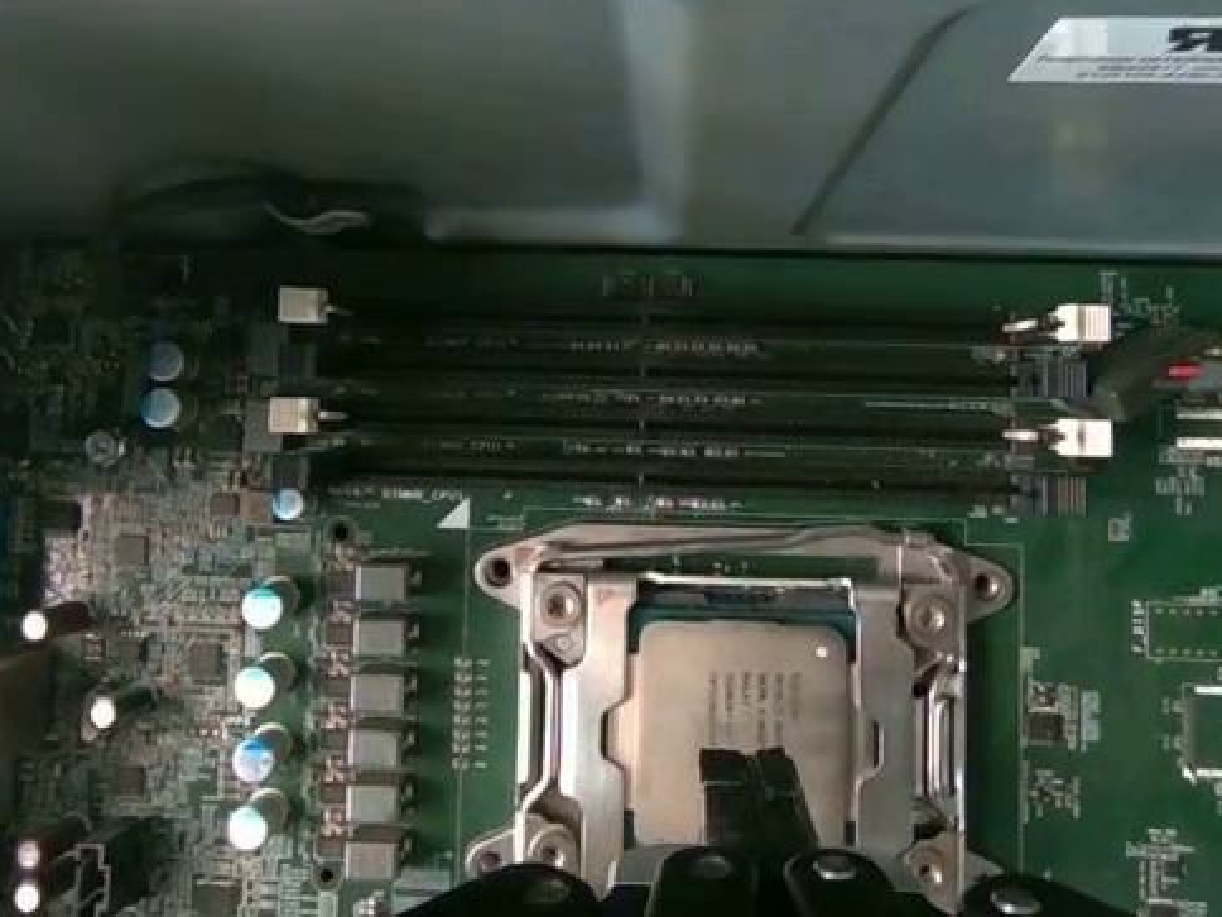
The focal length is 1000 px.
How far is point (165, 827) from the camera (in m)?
0.20
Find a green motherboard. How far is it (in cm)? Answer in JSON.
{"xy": [183, 428], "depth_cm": 20.0}
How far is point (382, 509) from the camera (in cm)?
19.8
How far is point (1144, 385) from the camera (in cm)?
17.0
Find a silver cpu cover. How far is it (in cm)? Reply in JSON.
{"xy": [811, 645], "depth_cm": 18.3}
